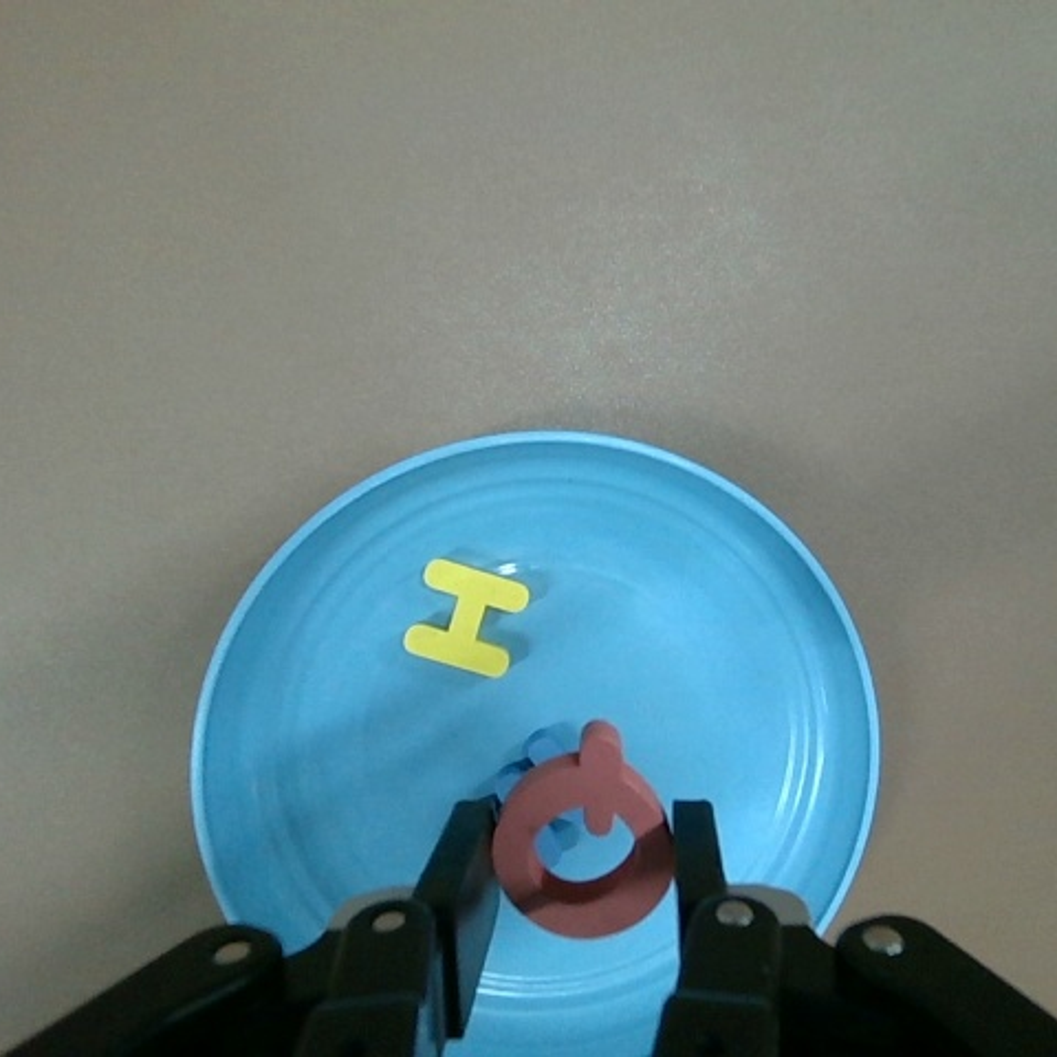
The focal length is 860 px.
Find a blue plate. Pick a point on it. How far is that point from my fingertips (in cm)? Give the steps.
Where the fingertips would meet: pixel (582, 842), depth ≈ 16.4 cm
Blue plate: pixel (681, 622), depth ≈ 26.6 cm
Ahead = object depth − fingertip depth = 26.6 − 16.4 = 10.2 cm
Right of the fingertips ≈ 2.4 cm
Down from the fingertips ≈ -3.2 cm
Total distance = √(ahead² + right² + down²) = √(10.2² + 2.4² + (-3.2)²) = 11.0 cm
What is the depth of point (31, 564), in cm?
24.7
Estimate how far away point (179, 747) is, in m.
0.257
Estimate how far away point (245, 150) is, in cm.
24.4
